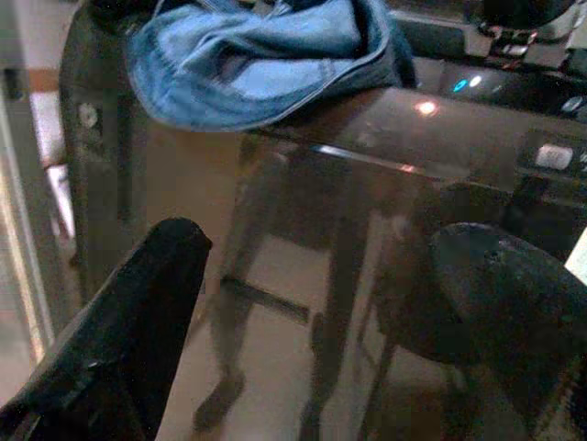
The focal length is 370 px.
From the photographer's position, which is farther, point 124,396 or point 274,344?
point 274,344

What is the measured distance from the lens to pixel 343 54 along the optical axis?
24.2cm

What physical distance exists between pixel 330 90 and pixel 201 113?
3.39 inches

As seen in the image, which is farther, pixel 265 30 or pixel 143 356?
pixel 265 30

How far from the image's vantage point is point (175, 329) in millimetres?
80

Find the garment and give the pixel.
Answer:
[258, 64]

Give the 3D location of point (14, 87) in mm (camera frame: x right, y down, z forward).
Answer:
(-251, -116, 335)

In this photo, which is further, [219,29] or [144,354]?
[219,29]

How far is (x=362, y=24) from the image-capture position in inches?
9.72

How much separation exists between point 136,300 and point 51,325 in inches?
18.67

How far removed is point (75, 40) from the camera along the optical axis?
1.020 ft

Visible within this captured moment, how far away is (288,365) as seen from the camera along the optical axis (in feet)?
1.199

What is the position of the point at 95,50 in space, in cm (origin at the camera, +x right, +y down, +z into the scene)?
(-16.3, -13.7, 30.6)

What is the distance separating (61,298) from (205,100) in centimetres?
33.7

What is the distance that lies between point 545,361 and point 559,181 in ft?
0.695

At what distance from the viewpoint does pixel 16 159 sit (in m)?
0.356

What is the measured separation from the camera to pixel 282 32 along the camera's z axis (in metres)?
0.238

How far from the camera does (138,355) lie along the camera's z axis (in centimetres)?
6.2
